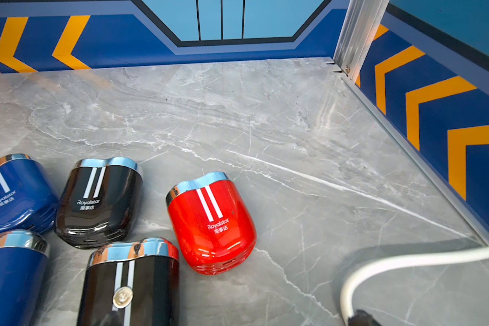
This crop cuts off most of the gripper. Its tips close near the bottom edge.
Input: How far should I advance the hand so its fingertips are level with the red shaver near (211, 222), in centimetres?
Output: The red shaver near (211, 222): 7.0 centimetres.
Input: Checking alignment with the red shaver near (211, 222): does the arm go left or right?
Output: Pretty sure it's left.
